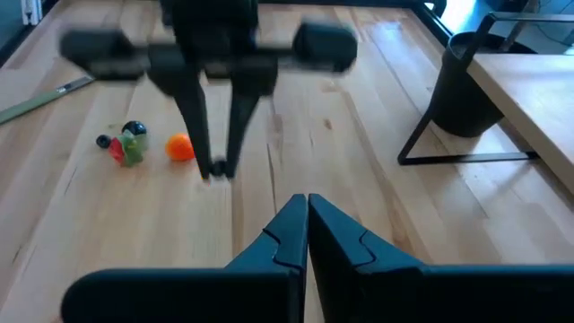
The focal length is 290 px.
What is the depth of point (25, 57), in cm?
42.5
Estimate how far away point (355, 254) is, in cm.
6.3
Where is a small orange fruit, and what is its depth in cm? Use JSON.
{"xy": [180, 152], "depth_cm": 31.8}
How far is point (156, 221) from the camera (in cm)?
28.2
